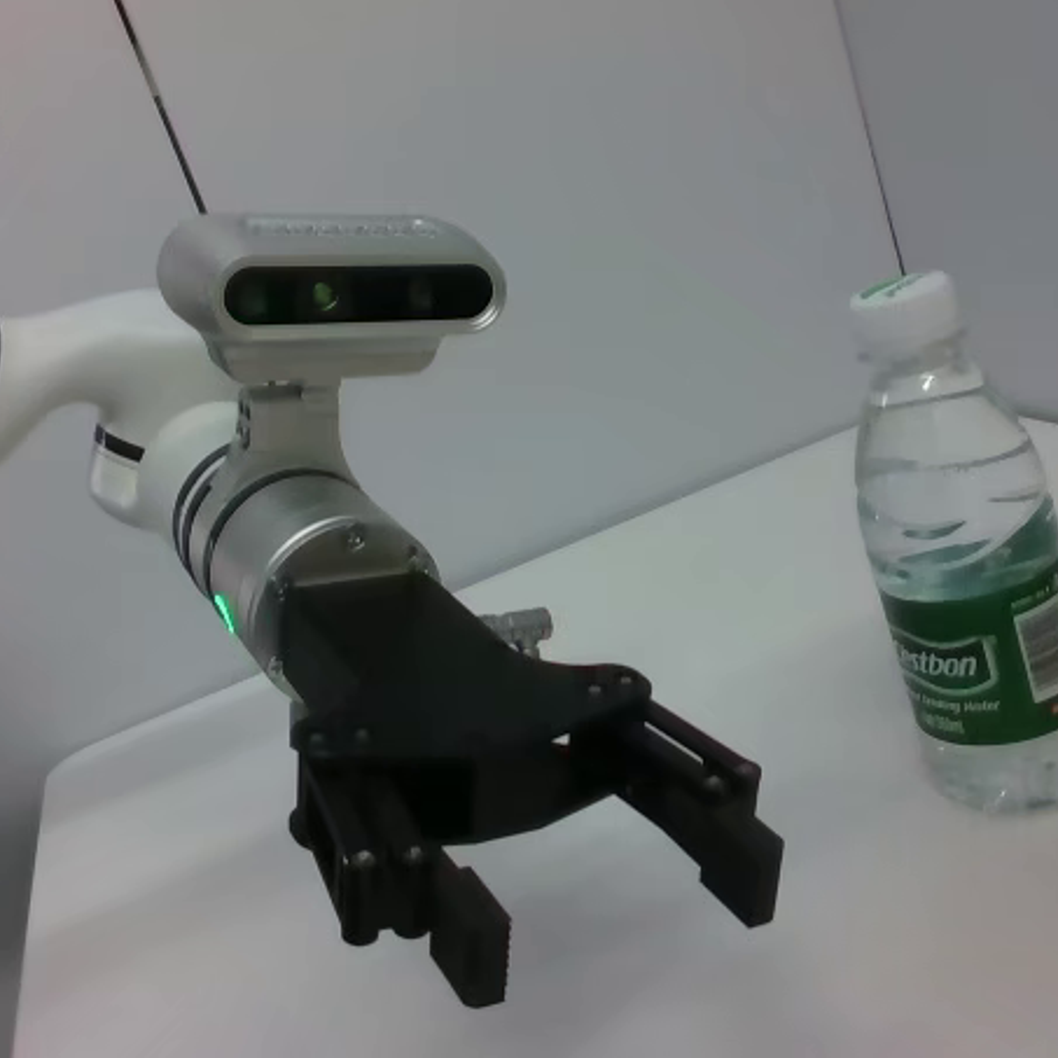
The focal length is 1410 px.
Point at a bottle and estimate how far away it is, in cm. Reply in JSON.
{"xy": [954, 498], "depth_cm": 43.7}
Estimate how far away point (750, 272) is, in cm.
88.6
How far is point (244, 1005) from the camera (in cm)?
51.9
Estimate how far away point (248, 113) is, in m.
0.783
